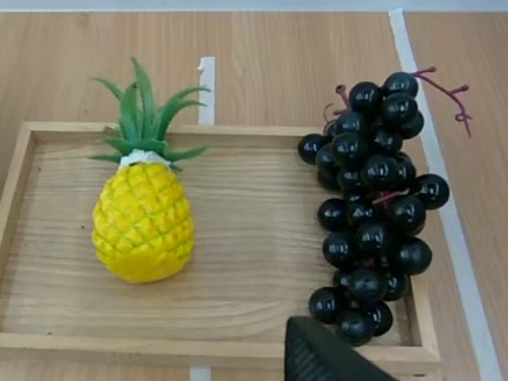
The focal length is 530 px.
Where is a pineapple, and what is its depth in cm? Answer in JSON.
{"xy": [144, 227], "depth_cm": 28.0}
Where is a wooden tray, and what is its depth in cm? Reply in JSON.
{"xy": [50, 302], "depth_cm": 31.8}
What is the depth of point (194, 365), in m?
0.301
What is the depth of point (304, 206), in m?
0.350
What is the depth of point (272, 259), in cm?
33.1
